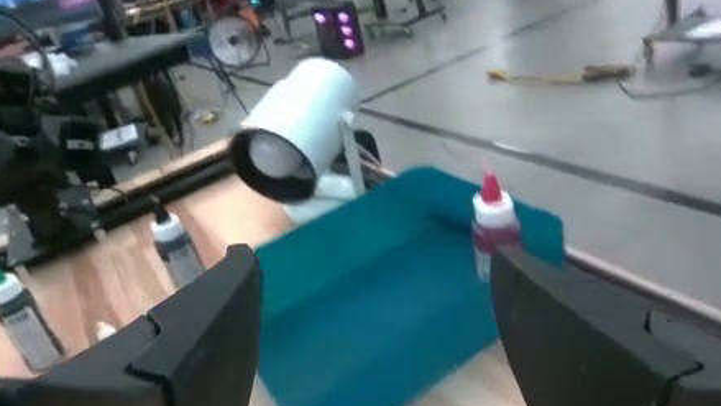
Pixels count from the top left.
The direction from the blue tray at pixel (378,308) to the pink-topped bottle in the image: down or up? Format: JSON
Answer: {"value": "up"}
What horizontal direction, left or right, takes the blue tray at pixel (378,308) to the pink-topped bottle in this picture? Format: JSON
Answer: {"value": "right"}
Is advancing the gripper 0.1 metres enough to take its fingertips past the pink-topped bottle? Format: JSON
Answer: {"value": false}
